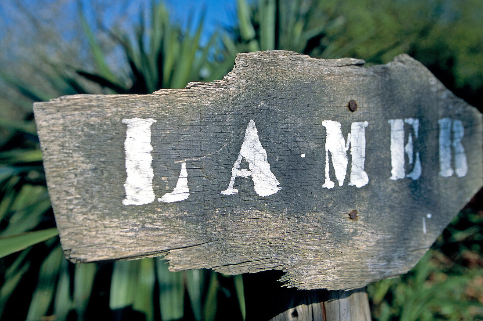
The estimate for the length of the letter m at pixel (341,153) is 6.9 centimetres.
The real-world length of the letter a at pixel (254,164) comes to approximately 7.6 centimetres.
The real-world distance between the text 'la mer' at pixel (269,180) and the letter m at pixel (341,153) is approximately 8.9 centimetres.
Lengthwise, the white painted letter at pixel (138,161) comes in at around 7.8 centimetres.
